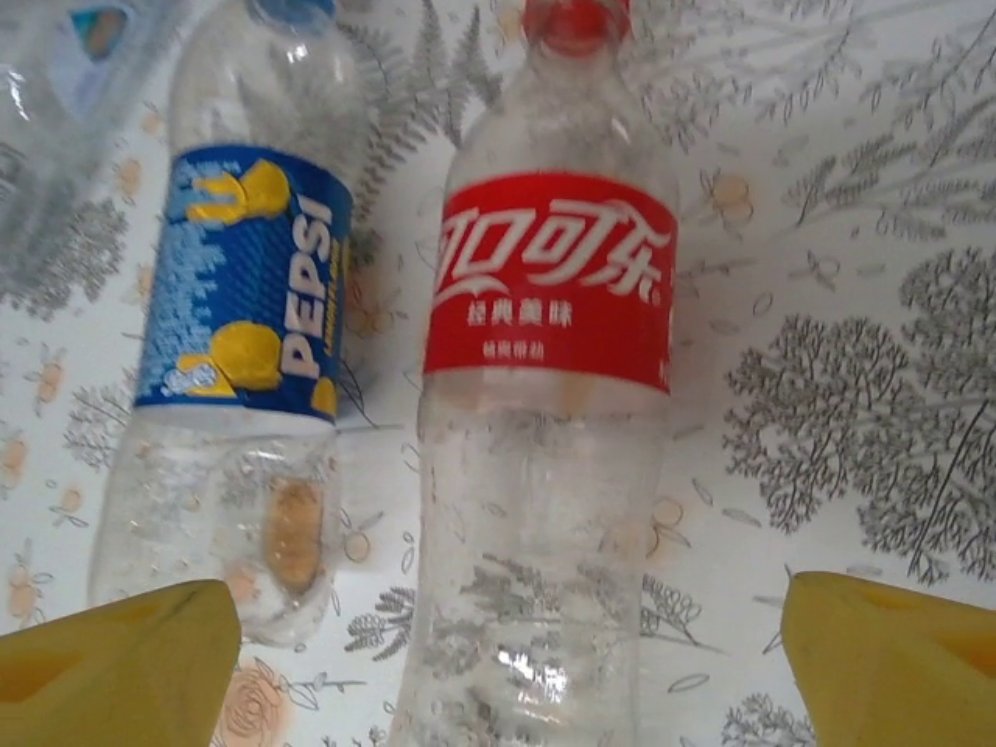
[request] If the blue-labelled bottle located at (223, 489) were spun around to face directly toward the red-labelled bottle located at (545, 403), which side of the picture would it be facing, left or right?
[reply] right
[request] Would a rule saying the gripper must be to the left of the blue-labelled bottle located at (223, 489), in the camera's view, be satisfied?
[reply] no
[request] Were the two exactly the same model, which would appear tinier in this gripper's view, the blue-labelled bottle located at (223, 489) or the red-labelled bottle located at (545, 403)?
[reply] the blue-labelled bottle
